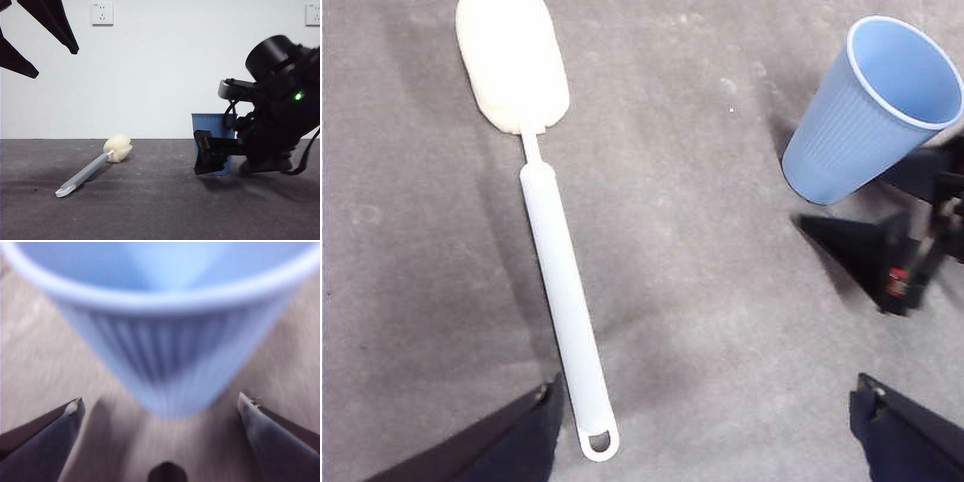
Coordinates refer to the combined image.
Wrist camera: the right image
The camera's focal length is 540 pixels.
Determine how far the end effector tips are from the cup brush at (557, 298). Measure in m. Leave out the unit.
0.176
